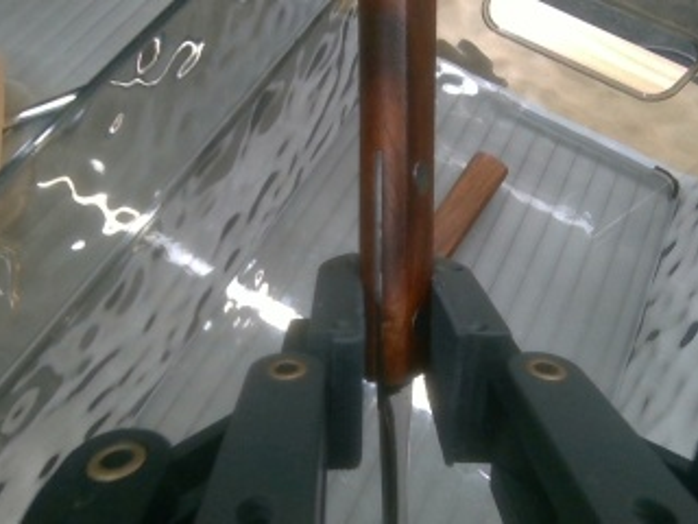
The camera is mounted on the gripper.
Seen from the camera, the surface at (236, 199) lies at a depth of 0.20m.
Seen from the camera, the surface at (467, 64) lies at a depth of 0.23m.
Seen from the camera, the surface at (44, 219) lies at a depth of 0.13m.
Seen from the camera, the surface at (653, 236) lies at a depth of 0.21m.
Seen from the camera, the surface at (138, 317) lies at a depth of 0.18m.
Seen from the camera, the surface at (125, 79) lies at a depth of 0.13m.
